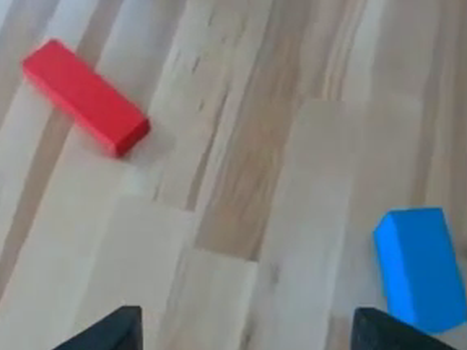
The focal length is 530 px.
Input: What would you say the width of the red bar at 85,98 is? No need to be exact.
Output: around 34 millimetres
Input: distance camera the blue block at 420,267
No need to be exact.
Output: around 265 millimetres
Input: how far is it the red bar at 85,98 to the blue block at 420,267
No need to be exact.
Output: around 218 millimetres
